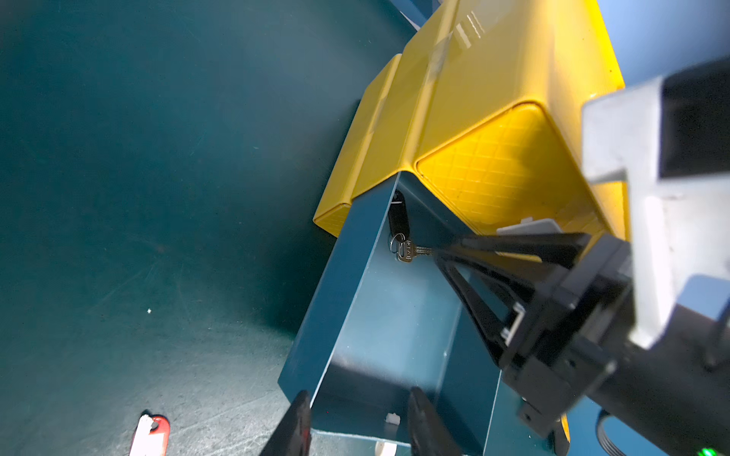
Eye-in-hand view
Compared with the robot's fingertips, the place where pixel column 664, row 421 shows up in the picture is lower.
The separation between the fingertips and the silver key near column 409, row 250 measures 158 millimeters.
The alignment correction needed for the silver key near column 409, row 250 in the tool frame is 46 millimeters to the right and 29 millimeters down.
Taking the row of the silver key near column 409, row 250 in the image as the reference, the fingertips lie below it.
